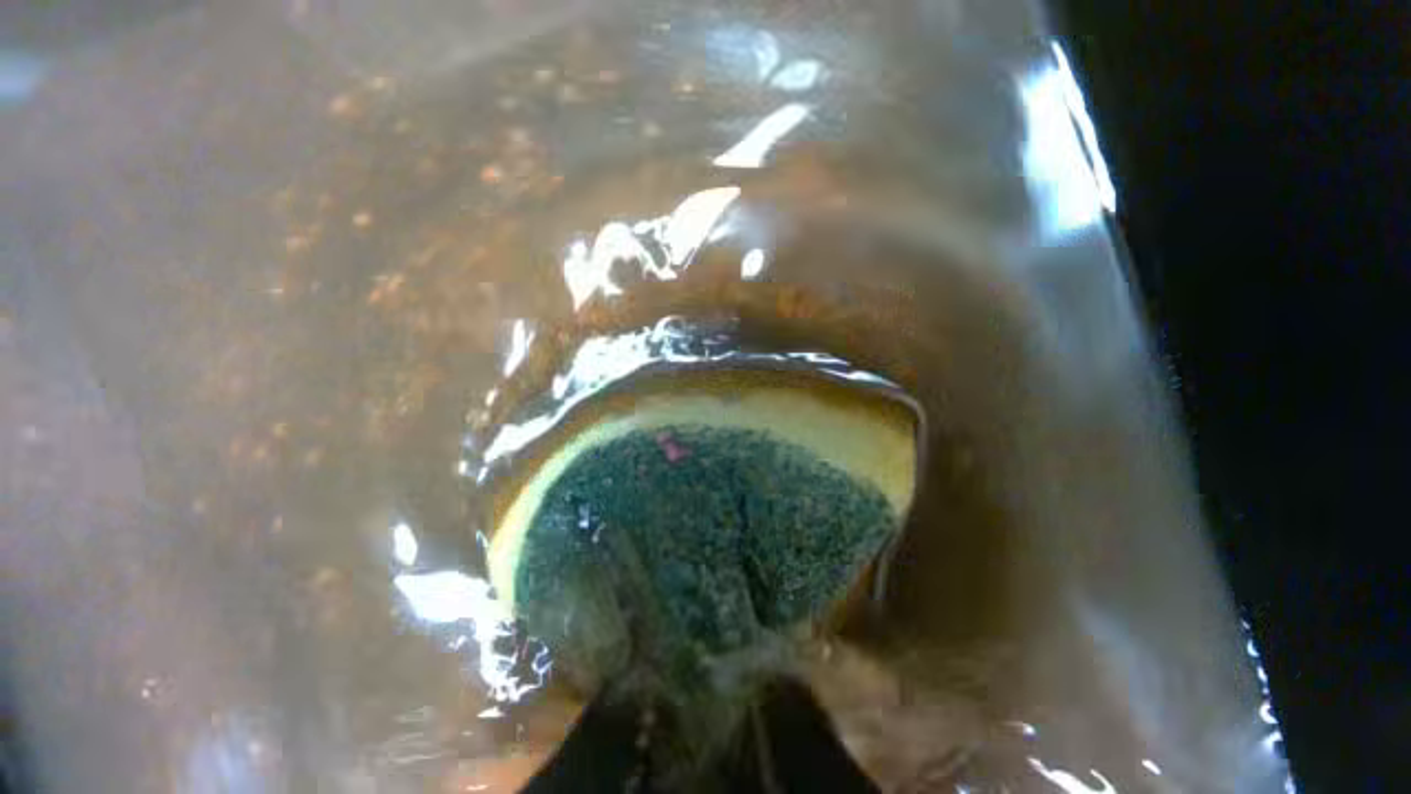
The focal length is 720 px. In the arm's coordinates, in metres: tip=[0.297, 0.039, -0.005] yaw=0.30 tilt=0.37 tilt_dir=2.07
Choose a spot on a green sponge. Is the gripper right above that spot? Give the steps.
Green sponge: at (706, 519)
Spot straight below the gripper: (700, 642)
Error right in the picture ≈ 0.001 m
Error up in the picture ≈ 0.019 m
Picture right, in the arm's axes = (cos(yaw), sin(yaw)) = (cos(0.30), sin(0.30)) = (0.955, 0.296)
Picture up, in the arm's axes = (-sin(yaw), cos(yaw)) = (-0.296, 0.955)
Move = error right × picture right + error up × picture up = 0.001 × (0.955, 0.296) + 0.019 × (-0.296, 0.955) = (-0.005, 0.018) m
Goal = tip + move = (0.297, 0.039) + (-0.005, 0.018) = (0.292, 0.057) m
Length of the move = √((-0.005)² + 0.018²) = 0.019 m
Lined up (within 0.02 m)? 0.019 < 0.02, so yes
